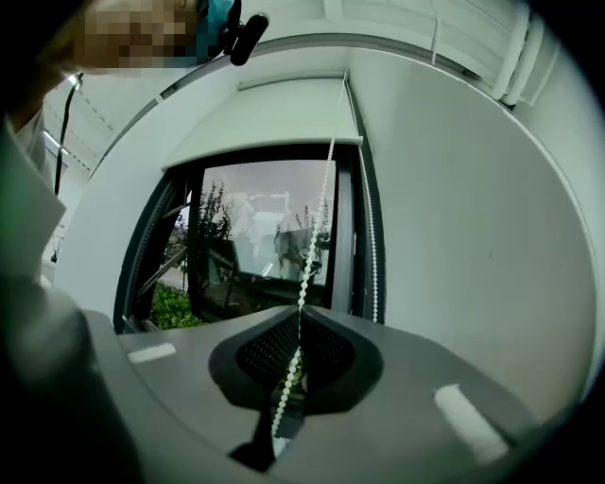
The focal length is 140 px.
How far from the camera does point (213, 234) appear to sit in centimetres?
53.5

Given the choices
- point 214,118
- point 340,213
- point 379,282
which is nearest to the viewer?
point 379,282

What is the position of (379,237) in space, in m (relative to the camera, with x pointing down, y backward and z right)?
(-0.003, -0.234, 0.132)

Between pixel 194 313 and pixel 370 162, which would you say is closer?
pixel 370 162

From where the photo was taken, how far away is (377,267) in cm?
21.7

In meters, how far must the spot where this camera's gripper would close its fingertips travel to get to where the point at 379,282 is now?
0.165

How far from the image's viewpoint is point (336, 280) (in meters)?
0.254

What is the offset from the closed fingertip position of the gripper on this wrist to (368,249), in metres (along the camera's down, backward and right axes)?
(-0.037, -0.124, 0.116)

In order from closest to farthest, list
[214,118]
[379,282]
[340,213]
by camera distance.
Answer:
[379,282], [340,213], [214,118]

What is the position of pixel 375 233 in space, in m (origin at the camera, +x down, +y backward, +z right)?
(-0.010, -0.237, 0.127)

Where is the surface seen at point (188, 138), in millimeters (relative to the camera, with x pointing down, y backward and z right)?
(-429, -431, -489)

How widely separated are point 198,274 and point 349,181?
27.26 inches

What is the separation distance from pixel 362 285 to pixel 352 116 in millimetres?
476

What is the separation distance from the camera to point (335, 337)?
0.221 ft

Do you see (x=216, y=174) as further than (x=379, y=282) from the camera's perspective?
Yes

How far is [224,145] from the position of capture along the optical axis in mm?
356

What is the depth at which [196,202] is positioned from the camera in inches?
21.52

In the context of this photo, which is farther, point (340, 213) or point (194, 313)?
point (194, 313)

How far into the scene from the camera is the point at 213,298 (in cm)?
53.5

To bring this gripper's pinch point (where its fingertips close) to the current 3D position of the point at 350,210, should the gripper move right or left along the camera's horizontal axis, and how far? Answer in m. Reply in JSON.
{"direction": "right", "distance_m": 0.108}

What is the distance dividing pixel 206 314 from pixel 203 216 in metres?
0.445

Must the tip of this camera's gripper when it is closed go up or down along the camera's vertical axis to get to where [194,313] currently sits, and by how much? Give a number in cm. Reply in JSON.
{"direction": "down", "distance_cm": 30.5}

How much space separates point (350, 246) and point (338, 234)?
32 mm

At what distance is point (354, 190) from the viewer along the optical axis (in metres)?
0.323

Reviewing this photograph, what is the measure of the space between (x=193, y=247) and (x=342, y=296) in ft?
2.117

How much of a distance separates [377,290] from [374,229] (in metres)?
0.106

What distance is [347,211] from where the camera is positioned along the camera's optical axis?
301mm
